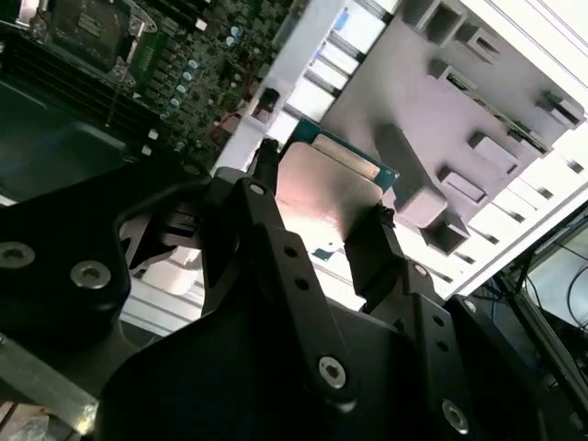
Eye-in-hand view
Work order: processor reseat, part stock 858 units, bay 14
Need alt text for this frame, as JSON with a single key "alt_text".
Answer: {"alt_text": "Black robot gripper holding a silver-topped processor above a grey plastic tray, with a green circuit board at the upper left"}
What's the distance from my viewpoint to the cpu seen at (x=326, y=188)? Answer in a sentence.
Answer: The distance between the lens and the cpu seen at (x=326, y=188) is 14.3 centimetres.
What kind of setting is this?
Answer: electronics assembly workspace
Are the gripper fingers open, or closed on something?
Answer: closed on something
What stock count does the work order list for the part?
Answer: 858 units
